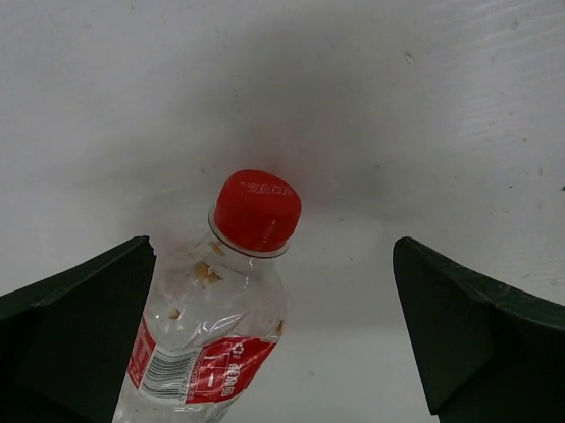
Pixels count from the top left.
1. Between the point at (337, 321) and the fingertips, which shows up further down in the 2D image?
the point at (337, 321)
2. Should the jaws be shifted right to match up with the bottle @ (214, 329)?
no
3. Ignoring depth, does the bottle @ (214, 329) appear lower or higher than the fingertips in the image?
lower
